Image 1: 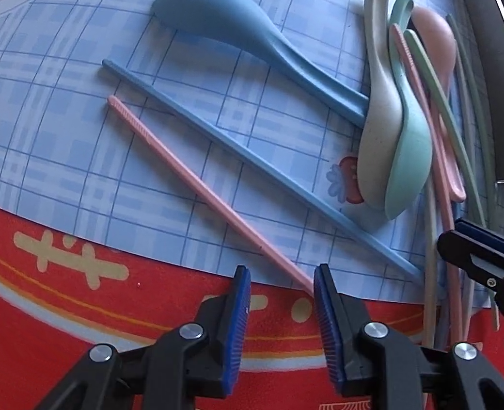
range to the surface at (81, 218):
117 millimeters
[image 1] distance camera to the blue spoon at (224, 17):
121 millimeters
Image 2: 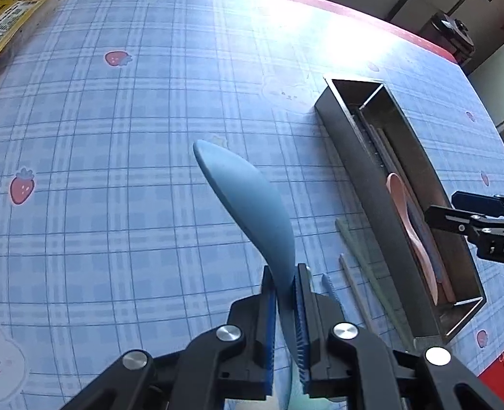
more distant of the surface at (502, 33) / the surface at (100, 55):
The surface at (502, 33)
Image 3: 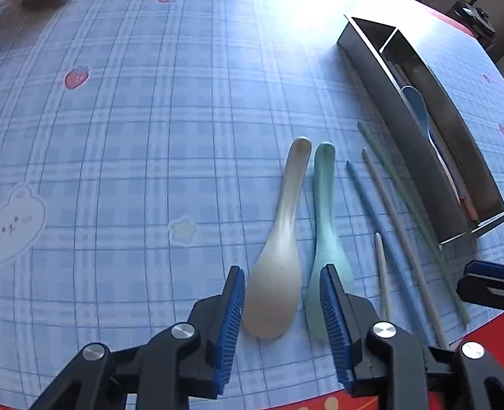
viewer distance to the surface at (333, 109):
270 millimeters
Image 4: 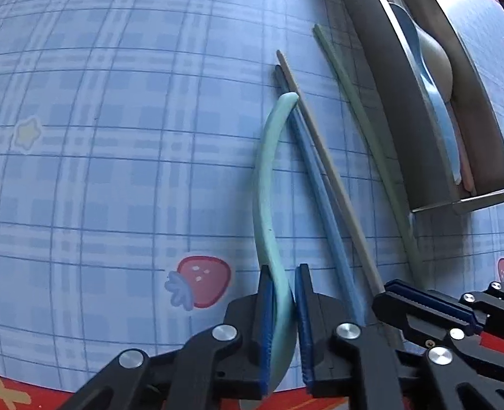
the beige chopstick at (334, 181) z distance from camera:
154 millimeters
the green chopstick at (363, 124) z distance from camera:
170 millimeters
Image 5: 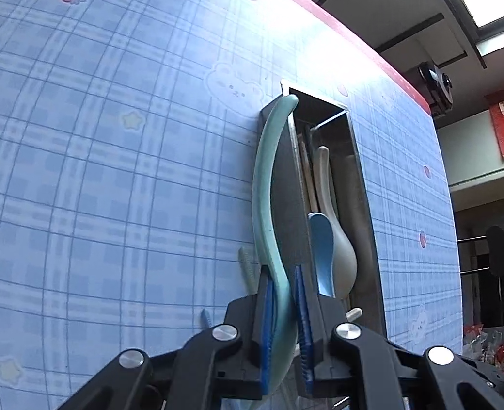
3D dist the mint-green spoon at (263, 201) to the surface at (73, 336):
140 millimeters
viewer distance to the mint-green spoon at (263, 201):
129 millimeters
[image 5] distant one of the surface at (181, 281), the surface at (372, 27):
The surface at (372, 27)
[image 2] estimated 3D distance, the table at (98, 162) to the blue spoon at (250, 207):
176 millimeters
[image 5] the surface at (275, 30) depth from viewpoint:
326 millimeters
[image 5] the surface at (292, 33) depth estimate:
345 millimeters
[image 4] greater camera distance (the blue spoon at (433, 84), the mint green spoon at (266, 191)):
The blue spoon
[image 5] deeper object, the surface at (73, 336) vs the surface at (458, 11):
The surface at (458, 11)
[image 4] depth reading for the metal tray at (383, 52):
166 millimeters
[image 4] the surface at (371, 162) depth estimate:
169 millimeters
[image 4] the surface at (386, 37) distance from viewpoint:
160 millimeters
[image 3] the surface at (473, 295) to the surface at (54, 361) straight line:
269 millimeters
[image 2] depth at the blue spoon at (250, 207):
94 millimeters
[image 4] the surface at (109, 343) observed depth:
114 millimeters
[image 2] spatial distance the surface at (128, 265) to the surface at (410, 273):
228 millimeters
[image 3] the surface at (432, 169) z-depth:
231 millimeters
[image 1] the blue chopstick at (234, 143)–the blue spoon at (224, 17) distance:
62 millimeters
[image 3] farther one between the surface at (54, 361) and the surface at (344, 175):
The surface at (344, 175)
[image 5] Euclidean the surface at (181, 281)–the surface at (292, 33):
330 millimeters
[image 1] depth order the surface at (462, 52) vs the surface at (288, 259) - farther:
The surface at (462, 52)
